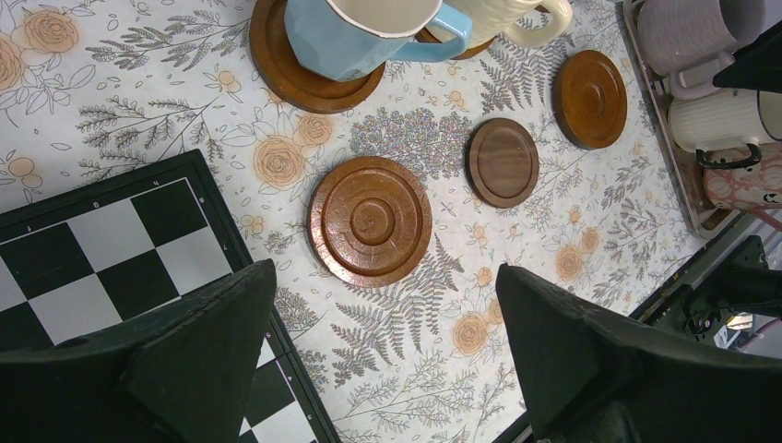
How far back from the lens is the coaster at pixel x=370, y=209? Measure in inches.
13.2
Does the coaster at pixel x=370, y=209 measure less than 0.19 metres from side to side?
Yes
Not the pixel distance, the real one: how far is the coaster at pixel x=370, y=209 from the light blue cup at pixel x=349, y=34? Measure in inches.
5.8
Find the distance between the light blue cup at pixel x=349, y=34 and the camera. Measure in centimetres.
22.0
